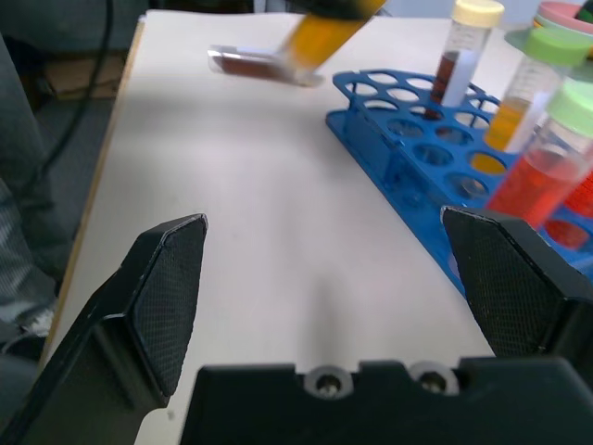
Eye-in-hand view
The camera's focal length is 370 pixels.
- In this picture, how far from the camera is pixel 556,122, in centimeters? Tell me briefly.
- Pixel 556,122 sits 15.3 centimeters from the camera.
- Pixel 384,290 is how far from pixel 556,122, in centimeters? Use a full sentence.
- Taking depth into account, pixel 556,122 and pixel 384,290 are 11.6 centimeters apart.
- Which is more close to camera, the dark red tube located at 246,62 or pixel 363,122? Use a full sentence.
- In the comparison between the dark red tube located at 246,62 and pixel 363,122, the closer to the camera is pixel 363,122.
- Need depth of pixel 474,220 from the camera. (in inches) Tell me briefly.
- Along the camera's viewing axis, pixel 474,220 is 3.4 inches out.
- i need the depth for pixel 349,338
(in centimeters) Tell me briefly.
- Pixel 349,338 has a depth from the camera of 18.8 centimeters.
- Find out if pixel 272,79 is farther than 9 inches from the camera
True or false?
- True.
